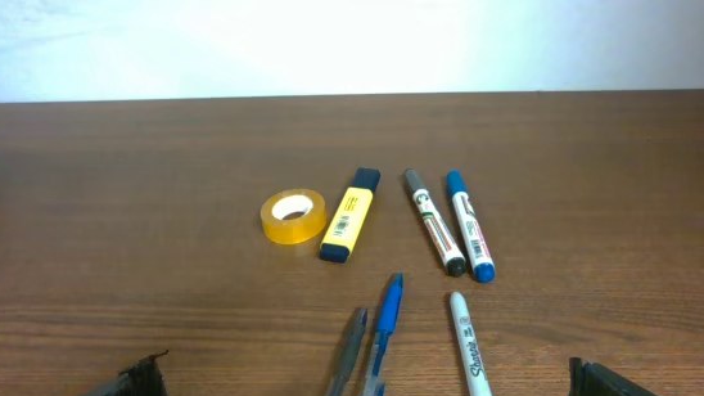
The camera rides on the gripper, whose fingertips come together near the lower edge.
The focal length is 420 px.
Operator: For alignment with the yellow highlighter seen at (351,214), is a left correction of the hand required?
Robot: yep
Operator: Need depth of the yellow highlighter seen at (351,214) from the camera. Report lengths in m.
Robot: 0.359
